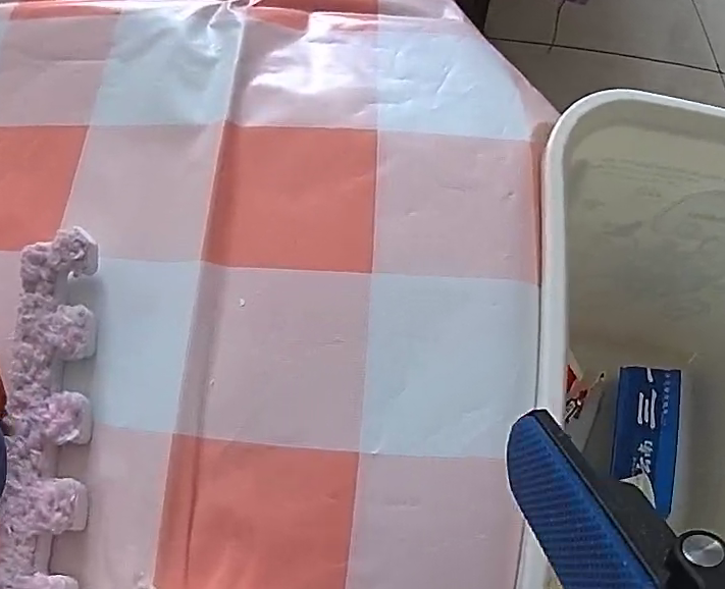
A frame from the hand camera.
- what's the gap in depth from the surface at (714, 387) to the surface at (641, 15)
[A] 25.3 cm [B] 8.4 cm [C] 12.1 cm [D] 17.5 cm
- D
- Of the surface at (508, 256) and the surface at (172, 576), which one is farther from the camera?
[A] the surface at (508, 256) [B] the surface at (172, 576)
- A
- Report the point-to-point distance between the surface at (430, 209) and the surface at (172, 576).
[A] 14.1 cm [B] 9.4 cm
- A
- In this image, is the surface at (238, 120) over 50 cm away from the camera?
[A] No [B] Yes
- A
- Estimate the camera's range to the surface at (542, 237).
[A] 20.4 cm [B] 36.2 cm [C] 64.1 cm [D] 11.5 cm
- A
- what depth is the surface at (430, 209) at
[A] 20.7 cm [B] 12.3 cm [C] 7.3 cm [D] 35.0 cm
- A
